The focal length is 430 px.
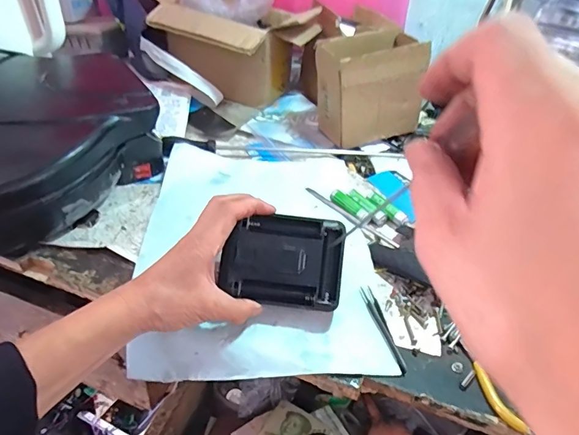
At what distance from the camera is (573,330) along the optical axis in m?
0.119

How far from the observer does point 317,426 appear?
1.538ft

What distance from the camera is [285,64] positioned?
797 mm

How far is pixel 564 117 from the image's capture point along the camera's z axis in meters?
0.116

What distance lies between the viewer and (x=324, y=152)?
0.668 meters

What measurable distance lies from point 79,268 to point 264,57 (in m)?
0.459

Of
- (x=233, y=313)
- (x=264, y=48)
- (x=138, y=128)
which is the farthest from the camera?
(x=264, y=48)

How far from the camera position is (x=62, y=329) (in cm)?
33.3

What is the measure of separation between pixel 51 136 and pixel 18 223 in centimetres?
10.5

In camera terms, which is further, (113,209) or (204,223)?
(113,209)

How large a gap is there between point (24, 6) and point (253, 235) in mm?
553

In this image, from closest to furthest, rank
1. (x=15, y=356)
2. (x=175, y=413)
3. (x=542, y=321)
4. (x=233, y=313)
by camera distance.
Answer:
(x=542, y=321), (x=15, y=356), (x=233, y=313), (x=175, y=413)

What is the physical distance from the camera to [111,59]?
61.4 cm

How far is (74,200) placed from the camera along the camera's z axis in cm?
46.4

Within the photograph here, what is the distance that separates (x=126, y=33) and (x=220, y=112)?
0.838 ft

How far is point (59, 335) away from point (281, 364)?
0.595 ft

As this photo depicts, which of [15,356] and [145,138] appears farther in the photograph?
[145,138]

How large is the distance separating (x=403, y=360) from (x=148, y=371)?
0.775 ft

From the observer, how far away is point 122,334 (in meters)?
0.348

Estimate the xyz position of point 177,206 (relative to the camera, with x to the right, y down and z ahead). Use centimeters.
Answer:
(-14.2, -1.4, 54.1)

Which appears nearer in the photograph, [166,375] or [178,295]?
[178,295]

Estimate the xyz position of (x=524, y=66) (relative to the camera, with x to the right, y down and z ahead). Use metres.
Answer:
(0.070, -0.045, 0.128)

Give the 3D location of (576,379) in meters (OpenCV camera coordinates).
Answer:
(0.080, 0.045, 0.119)
